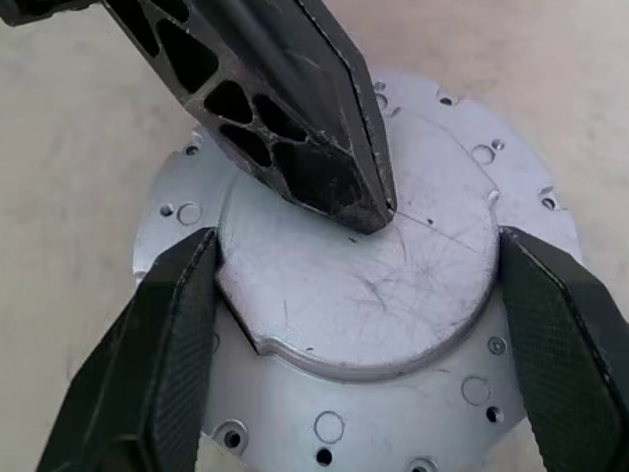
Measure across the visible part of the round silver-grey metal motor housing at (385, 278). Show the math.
True span: about 7.2 cm
Edge pixels: (216, 353), (556, 204)
Span in pixels = sqrt((556 - 216)^2 + (353 - 204)^2) = 371 px
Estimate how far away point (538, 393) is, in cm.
8.2
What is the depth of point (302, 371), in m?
0.092
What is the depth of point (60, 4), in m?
0.098
